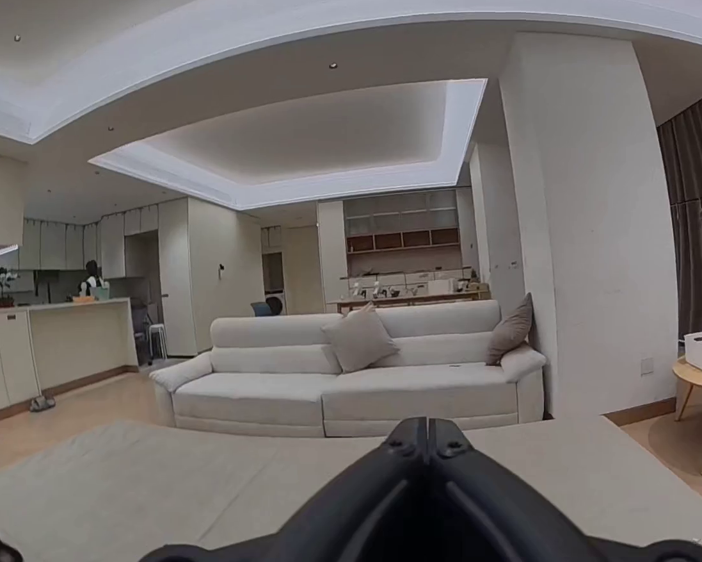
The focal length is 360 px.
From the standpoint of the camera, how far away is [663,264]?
4.922ft

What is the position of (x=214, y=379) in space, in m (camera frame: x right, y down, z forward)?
(-1.058, 0.736, 2.636)

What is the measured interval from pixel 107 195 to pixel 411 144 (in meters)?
4.288

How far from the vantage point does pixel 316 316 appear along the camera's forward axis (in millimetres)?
2810

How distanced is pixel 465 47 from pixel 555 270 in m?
1.466

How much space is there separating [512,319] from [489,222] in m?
1.896

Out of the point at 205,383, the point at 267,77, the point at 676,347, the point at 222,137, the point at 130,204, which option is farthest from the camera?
the point at 130,204

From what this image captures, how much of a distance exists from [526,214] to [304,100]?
7.531 ft

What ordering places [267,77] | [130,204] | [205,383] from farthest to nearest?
[130,204]
[205,383]
[267,77]

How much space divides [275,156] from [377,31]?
10.276ft

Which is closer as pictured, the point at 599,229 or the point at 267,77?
the point at 599,229

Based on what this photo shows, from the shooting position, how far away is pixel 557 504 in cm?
59.4

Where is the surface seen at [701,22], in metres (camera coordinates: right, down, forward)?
(2.306, -1.838, 1.226)

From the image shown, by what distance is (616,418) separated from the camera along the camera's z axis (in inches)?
62.49

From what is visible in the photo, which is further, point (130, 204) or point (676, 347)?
point (130, 204)

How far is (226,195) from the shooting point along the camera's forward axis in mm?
5897

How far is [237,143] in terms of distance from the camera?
404.3cm

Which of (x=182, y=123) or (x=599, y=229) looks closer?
(x=599, y=229)

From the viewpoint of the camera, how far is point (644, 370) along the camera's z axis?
1542 mm

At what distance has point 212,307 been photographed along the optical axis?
18.743ft

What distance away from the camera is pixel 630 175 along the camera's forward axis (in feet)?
5.018

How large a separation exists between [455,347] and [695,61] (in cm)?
284.2

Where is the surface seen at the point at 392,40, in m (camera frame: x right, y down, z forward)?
(0.186, -1.405, 1.825)
